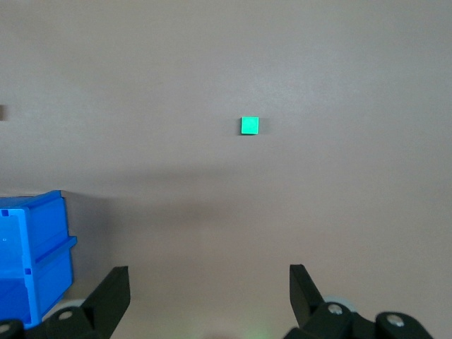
Prompt: Given the gripper's current pointing direction, how far ahead of the fingertips is the green cube?
Response: 428 millimeters.

Prompt: The green cube sits on which side of the fingers, left or right?
Response: Right.

Prompt: by how far is the green cube above or below the gripper axis in the wrist cam image
Response: 111 millimeters up.

